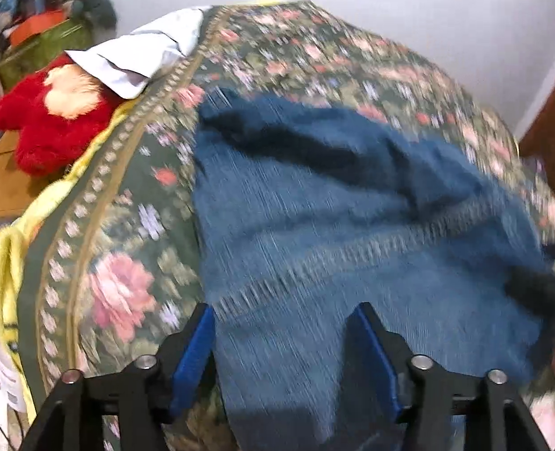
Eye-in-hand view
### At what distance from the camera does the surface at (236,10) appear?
57.2 centimetres

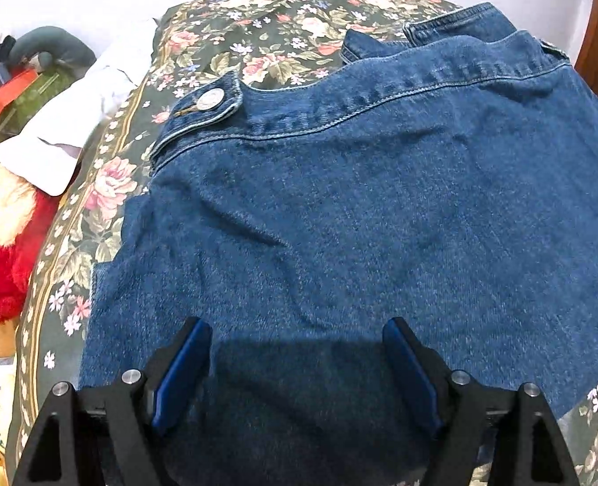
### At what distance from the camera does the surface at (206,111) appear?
12.5 centimetres

